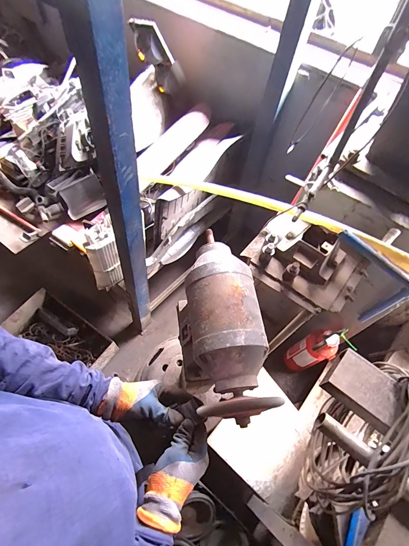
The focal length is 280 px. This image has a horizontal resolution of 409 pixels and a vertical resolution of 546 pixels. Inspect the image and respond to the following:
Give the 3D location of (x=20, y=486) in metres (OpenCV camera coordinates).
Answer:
(-0.171, 0.197, 0.220)

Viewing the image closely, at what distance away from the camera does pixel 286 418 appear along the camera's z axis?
1228mm

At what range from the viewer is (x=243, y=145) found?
1546mm

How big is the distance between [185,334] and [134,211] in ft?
1.614

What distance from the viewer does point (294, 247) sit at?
2.843 feet

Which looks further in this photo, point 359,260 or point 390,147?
point 359,260

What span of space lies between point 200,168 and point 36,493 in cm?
143.5

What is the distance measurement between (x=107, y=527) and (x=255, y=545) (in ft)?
3.904

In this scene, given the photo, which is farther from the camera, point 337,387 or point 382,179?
point 382,179

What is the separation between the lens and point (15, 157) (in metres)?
1.565

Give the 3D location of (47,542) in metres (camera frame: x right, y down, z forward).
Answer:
(-0.145, 0.249, 0.214)

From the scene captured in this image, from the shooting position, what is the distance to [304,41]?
1.216 metres

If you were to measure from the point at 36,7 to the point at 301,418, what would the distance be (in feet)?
9.741

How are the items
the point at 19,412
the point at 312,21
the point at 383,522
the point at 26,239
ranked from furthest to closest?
the point at 26,239 → the point at 312,21 → the point at 383,522 → the point at 19,412

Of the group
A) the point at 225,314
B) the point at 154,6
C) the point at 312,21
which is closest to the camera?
the point at 225,314

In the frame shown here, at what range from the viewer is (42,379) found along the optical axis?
378 mm

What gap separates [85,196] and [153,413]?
1.407m

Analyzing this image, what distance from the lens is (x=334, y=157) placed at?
83.0 cm

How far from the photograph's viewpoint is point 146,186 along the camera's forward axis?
1.366 metres

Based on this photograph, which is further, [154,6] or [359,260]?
[154,6]

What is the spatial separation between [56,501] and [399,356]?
144.1 cm

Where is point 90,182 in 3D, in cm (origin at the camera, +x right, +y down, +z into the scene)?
(-60.6, -45.6, 150.5)

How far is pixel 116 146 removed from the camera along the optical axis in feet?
2.281
